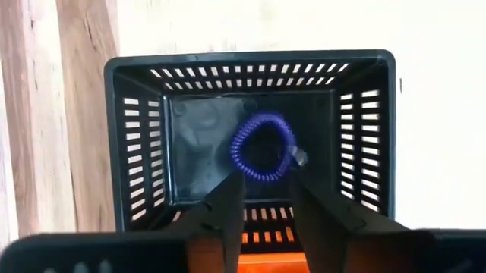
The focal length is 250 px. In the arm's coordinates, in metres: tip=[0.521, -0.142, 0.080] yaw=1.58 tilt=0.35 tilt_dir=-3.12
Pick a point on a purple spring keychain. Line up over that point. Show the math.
Purple spring keychain: at (263, 148)
Where the gripper would land: (261, 162)
Offset right in the image ~ 0.001 m
Offset up in the image ~ 0.010 m
Image right, in the arm's axes = (cos(yaw), sin(yaw)) = (cos(1.58), sin(1.58)) = (-0.009, 1.000)
Image up, in the arm's axes = (-sin(yaw), cos(yaw)) = (-1.000, -0.009)
Move = offset right * image right + offset up * image up = 0.001 * (-0.009, 1.000) + 0.010 * (-1.000, -0.009) = (-0.010, 0.001) m
New position = tip + move = (0.521, -0.142) + (-0.010, 0.001) = (0.511, -0.141) m
Distance to move = sqrt((-0.010)**2 + 0.001**2) = 0.010 m
Lined up already (within 0.02 m)? 0.010 < 0.02, so yes
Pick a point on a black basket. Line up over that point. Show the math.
Black basket: at (137, 144)
Where the gripper would land: (261, 162)
Offset right in the image ~ -0.079 m
Offset up in the image ~ 0.014 m
Image right, in the arm's axes = (cos(yaw), sin(yaw)) = (cos(1.58), sin(1.58)) = (-0.009, 1.000)
Image up, in the arm's axes = (-sin(yaw), cos(yaw)) = (-1.000, -0.009)
Move = offset right * image right + offset up * image up = -0.079 * (-0.009, 1.000) + 0.014 * (-1.000, -0.009) = (-0.013, -0.079) m
New position = tip + move = (0.521, -0.142) + (-0.013, -0.079) = (0.508, -0.221) m
Distance to move = sqrt((-0.013)**2 + (-0.079)**2) = 0.080 m
Lined up already (within 0.02 m)? 0.080 >= 0.02, so no
